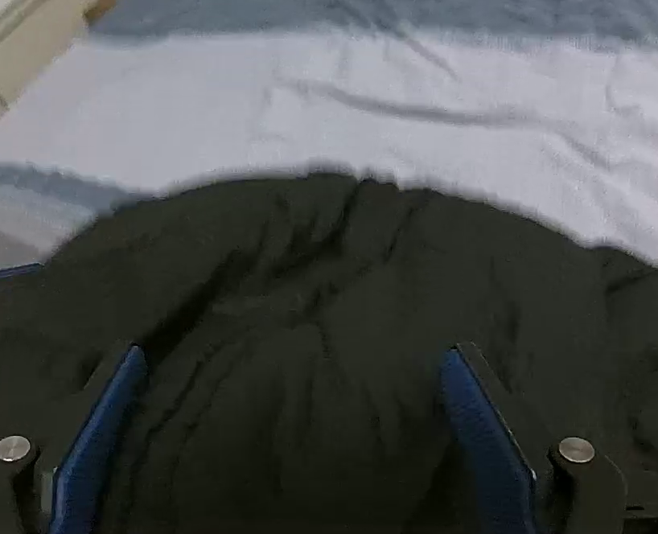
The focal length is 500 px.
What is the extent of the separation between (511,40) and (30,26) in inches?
60.10

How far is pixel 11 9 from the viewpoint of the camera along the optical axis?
1.19 m

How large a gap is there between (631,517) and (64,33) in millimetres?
1855

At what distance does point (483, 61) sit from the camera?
0.47 meters

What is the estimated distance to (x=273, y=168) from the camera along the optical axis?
1.504 feet

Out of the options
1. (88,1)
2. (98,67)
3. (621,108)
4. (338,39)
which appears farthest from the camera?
(88,1)

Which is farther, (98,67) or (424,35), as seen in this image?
(98,67)

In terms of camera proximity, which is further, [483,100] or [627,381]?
[483,100]

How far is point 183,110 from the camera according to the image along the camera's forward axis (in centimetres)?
57.1

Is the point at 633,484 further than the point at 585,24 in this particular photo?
No

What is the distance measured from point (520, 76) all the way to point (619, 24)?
0.16 metres

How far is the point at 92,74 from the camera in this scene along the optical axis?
2.358 ft

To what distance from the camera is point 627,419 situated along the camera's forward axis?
18.2 centimetres

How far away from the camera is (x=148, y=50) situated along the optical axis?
0.71 meters

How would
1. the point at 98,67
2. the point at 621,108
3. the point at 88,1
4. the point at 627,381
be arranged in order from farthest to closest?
the point at 88,1 > the point at 98,67 > the point at 621,108 > the point at 627,381

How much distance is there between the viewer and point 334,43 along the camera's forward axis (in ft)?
1.84

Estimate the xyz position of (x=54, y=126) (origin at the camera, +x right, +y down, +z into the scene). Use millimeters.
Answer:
(-421, -209, 652)

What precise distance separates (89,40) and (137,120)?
0.39m

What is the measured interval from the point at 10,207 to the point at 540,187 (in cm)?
62.5

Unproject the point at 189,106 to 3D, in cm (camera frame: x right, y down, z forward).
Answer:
(-17.2, -19.7, 57.2)

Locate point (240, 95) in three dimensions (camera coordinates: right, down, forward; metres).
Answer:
(-0.103, -0.202, 0.551)

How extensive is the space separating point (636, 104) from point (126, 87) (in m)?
0.66

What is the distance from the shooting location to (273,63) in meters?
0.58
